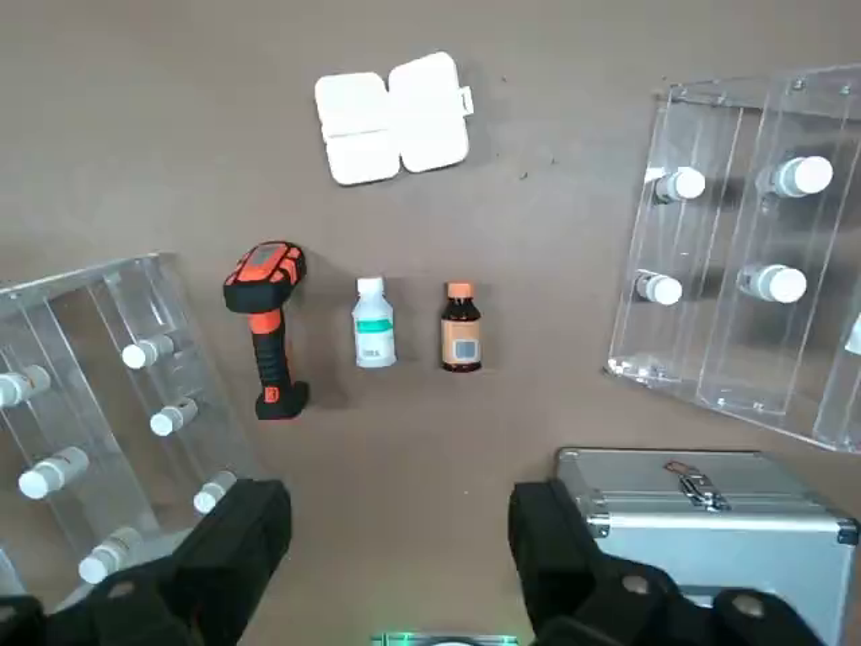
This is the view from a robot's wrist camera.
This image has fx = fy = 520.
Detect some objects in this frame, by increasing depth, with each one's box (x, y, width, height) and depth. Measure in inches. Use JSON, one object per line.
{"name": "clear vial white cap", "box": [774, 156, 60, 40], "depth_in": 17.1}
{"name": "clear vial white cap", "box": [759, 265, 48, 39], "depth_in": 17.8}
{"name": "white plastic bottle", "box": [739, 264, 68, 40], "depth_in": 17.8}
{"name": "white plastic bottle", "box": [655, 167, 51, 36], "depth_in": 20.0}
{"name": "white plastic bottle", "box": [0, 365, 51, 43], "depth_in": 20.4}
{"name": "clear vial white cap", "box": [19, 466, 44, 33], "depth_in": 20.4}
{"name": "red black cordless screwdriver", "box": [223, 241, 86, 179], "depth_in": 20.5}
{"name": "white plastic bottle", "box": [19, 447, 70, 52], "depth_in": 20.7}
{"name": "white plastic bottle", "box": [636, 271, 47, 36], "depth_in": 20.9}
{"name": "clear vial white cap", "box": [647, 276, 36, 30], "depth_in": 20.9}
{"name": "clear vial white cap", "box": [78, 548, 42, 37], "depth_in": 21.7}
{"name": "white plastic bottle", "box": [78, 528, 65, 56], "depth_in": 22.4}
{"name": "brown medicine bottle", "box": [441, 283, 41, 90], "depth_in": 22.5}
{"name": "white plastic bottle", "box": [352, 277, 45, 92], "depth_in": 22.6}
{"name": "clear acrylic rack", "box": [607, 65, 254, 387], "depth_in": 22.7}
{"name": "clear vial white cap", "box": [357, 277, 28, 18], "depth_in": 22.8}
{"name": "white plastic bottle", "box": [121, 335, 54, 35], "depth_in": 23.1}
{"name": "white plastic bottle", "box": [149, 397, 50, 40], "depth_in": 23.6}
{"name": "white plastic bottle", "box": [192, 471, 45, 43], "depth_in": 24.5}
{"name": "clear acrylic rack", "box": [0, 254, 262, 350], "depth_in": 26.2}

